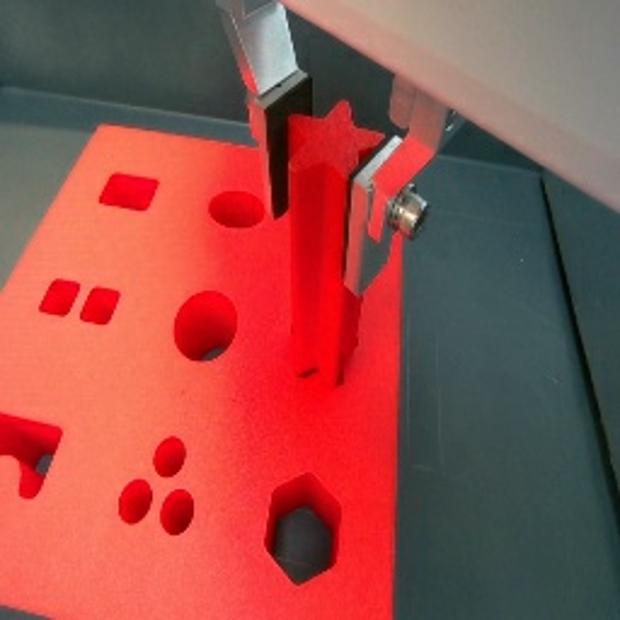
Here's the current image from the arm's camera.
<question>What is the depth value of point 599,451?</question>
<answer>It's 0.237 meters away.</answer>
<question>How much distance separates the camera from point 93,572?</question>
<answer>The camera is 0.157 meters from point 93,572.</answer>
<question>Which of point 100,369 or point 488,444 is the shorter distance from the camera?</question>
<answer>That's point 100,369.</answer>
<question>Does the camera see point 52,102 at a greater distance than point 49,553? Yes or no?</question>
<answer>Yes.</answer>
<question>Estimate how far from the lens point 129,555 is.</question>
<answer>0.160 meters or so.</answer>
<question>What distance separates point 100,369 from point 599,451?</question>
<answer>Close to 0.300 meters.</answer>
